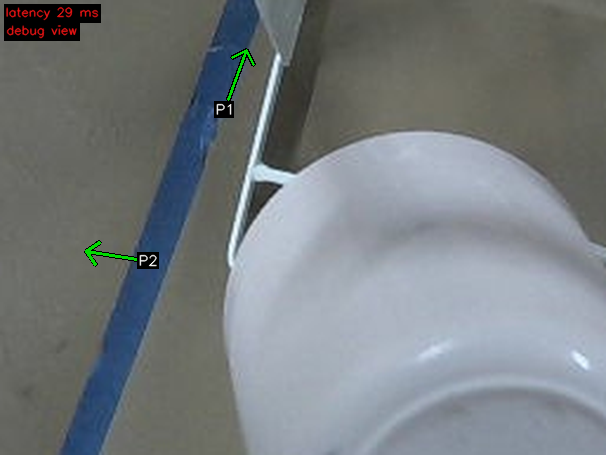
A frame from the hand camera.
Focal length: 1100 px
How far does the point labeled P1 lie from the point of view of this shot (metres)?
0.294 meters
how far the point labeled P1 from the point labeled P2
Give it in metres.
0.069 meters
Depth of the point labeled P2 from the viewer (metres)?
0.299 meters
